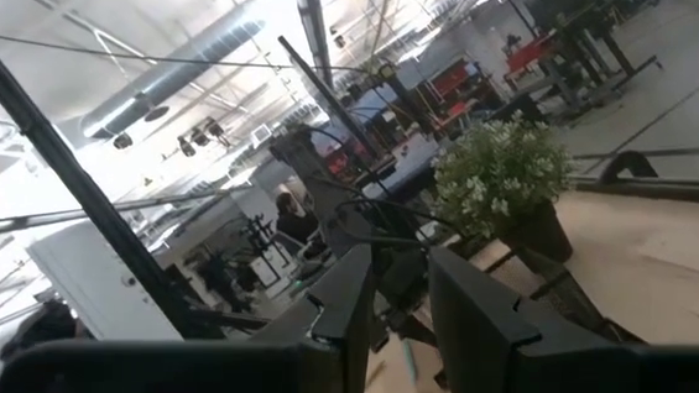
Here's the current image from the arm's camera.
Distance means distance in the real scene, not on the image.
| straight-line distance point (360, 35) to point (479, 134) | 14 ft |
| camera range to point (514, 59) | 14 ft |
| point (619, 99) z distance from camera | 13 ft |
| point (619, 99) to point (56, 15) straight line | 16 ft |
